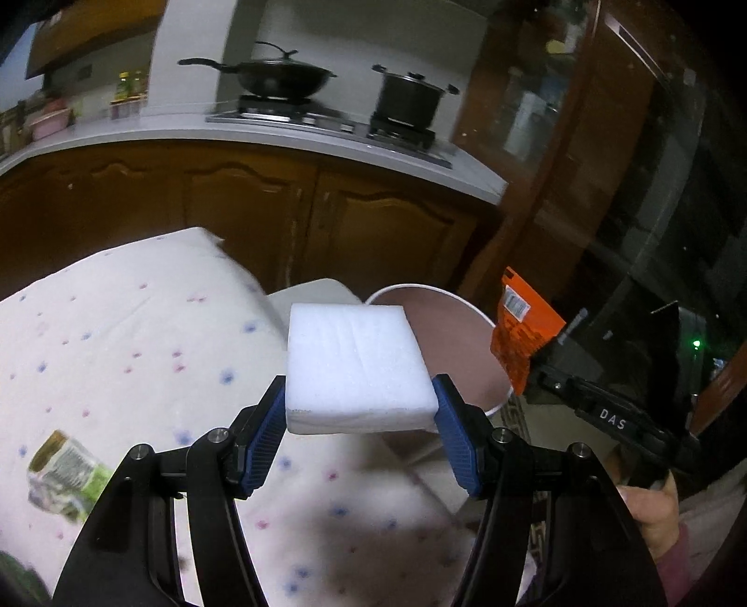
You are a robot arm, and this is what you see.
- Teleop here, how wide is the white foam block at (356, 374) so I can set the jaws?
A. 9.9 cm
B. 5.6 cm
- B
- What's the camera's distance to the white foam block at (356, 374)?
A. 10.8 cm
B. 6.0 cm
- A
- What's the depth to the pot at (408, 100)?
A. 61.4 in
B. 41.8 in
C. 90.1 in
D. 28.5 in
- D
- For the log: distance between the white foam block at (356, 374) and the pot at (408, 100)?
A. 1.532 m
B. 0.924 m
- B
